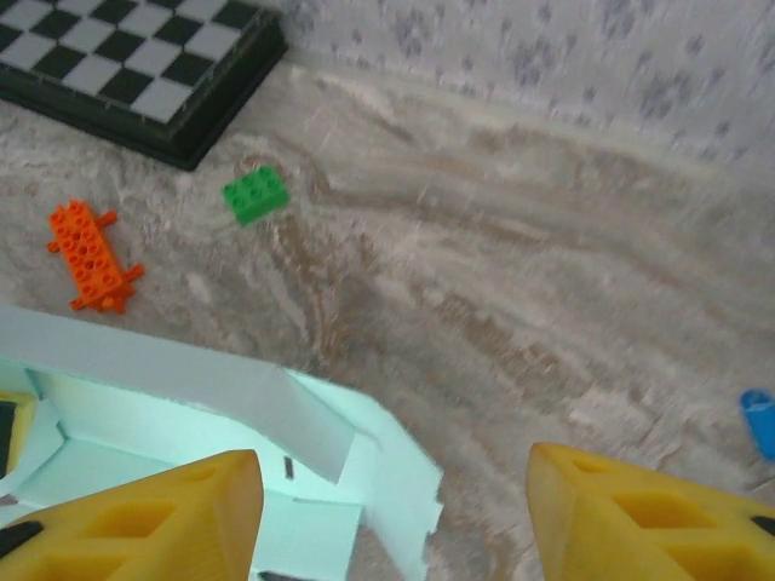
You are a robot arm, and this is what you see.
[request] If I pad the canvas so the green brick at (256, 194) ends up centred, which side needs no padding, right or left?
[reply] Right
[request] If the green brick at (256, 194) were spun around to face directly away from the orange brick at (91, 254), which side of the picture would it be facing, right or left?
[reply] Right
